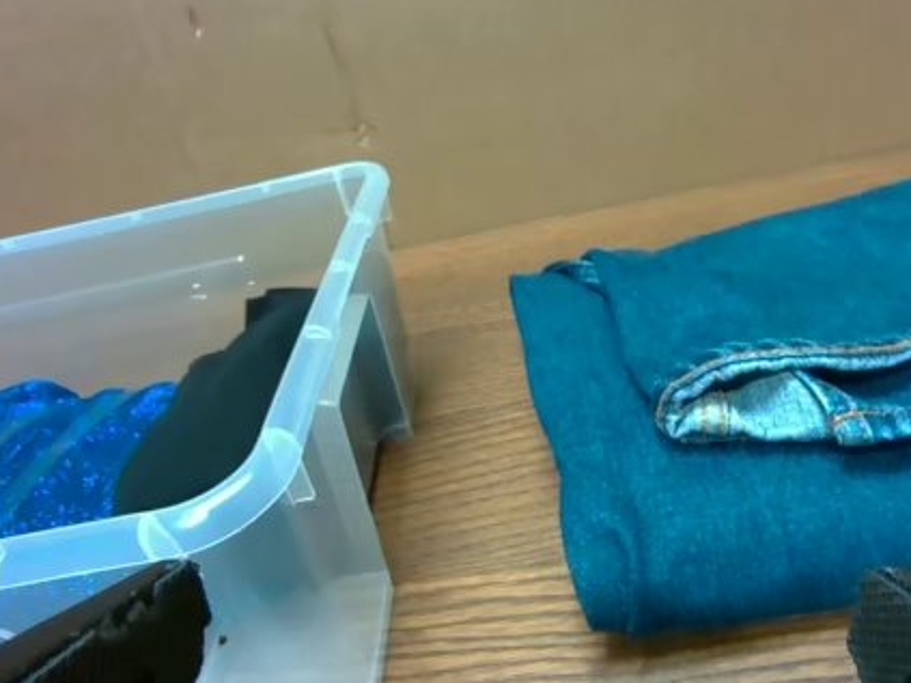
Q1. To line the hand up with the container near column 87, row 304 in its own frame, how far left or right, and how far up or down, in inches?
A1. 10.8 inches to the left / 3.3 inches down

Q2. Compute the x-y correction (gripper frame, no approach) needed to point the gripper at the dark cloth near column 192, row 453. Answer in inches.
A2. 5.5 inches to the left / 3.5 inches down

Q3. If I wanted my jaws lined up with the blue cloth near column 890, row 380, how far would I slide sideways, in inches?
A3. 6.0 inches to the right

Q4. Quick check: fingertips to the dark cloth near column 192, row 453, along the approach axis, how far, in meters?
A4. roughly 0.168 meters

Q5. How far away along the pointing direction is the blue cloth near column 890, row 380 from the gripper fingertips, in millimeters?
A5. roughly 189 millimeters

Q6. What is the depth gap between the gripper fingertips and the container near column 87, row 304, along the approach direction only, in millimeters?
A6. roughly 325 millimeters

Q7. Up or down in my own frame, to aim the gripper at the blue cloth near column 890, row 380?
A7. down

